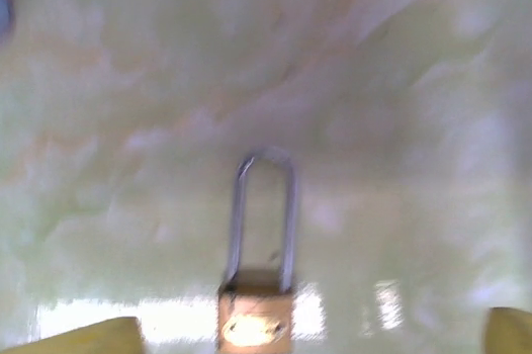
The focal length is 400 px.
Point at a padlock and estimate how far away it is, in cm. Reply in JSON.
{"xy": [255, 307], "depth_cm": 15.3}
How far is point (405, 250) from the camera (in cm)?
16.1
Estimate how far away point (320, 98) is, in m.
0.15
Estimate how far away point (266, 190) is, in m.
0.15
